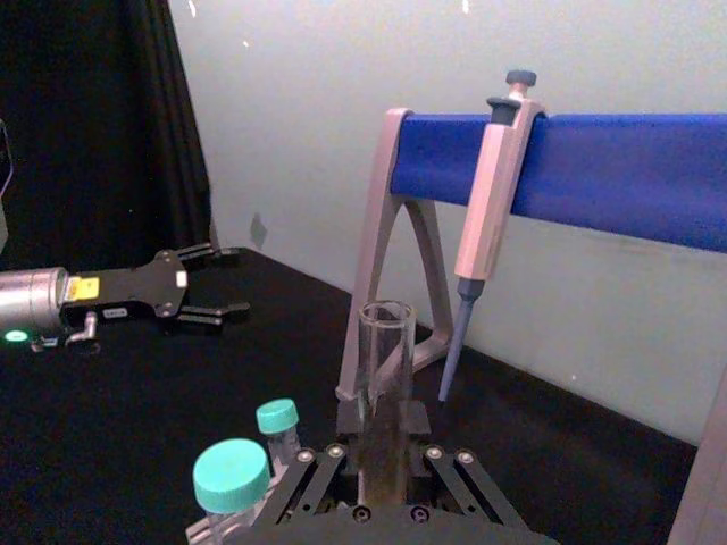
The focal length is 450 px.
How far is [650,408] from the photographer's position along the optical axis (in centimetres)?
39.4

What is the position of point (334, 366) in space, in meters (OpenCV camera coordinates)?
(-0.030, 0.105, 0.503)

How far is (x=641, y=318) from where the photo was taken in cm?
38.0

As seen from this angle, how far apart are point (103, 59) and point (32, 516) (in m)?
0.84

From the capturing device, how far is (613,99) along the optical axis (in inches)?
13.82

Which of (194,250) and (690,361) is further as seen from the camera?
(194,250)

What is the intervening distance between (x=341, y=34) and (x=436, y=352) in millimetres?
408

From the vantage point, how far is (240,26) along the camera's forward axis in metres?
0.73

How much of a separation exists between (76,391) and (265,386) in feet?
0.66

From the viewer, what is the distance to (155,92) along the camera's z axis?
0.90m

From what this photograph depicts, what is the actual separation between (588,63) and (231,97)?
0.64m

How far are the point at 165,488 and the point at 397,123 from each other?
35.0 cm

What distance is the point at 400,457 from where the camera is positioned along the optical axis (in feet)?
0.46

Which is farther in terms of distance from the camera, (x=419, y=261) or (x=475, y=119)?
(x=419, y=261)

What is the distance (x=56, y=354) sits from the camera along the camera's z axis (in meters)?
0.54

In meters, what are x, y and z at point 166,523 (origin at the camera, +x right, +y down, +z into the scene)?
(-0.138, 0.178, 0.314)

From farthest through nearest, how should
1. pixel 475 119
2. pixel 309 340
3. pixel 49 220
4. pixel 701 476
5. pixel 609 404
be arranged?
pixel 49 220 → pixel 309 340 → pixel 609 404 → pixel 475 119 → pixel 701 476

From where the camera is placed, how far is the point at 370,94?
0.55 meters

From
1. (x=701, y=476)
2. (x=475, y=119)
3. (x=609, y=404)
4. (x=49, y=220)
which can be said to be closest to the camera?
(x=701, y=476)

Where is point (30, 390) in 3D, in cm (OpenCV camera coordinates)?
(-35.4, 12.6, 47.4)

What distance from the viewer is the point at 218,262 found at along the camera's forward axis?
0.44 metres

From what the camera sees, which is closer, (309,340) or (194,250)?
(194,250)

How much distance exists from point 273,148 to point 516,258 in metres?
0.47
